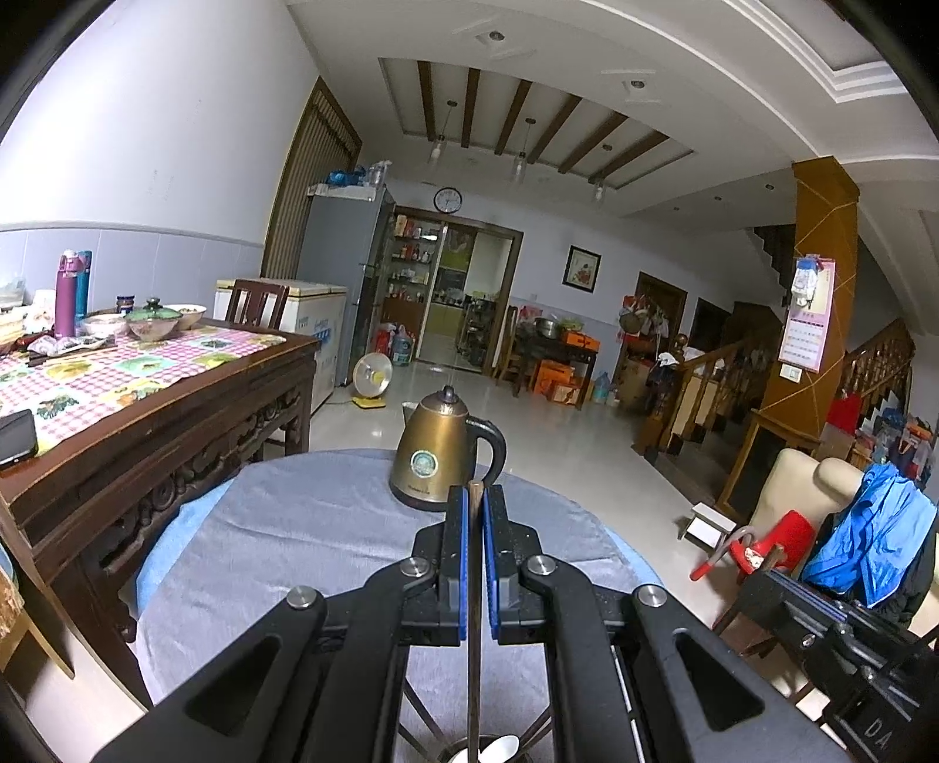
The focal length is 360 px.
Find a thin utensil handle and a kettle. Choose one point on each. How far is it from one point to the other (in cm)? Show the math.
Thin utensil handle: pixel (474, 689), depth ~ 10.4 cm
Kettle: pixel (435, 456), depth ~ 65.4 cm
Gap across the image ~ 6.5 cm
Depth gap = 65.4 - 10.4 = 55.0 cm
Distance = sqrt(gap across the image**2 + depth gap**2) = sqrt(6.5**2 + 55.0**2) = 55.4 cm
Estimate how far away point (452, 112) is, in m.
2.595
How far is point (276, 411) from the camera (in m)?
0.841
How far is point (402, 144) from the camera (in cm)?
339.9
